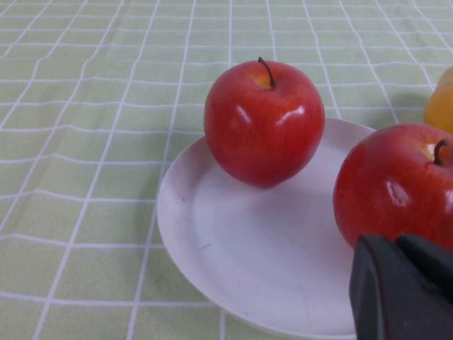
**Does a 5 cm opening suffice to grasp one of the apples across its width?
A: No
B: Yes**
A

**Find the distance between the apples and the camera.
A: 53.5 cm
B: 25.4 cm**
B

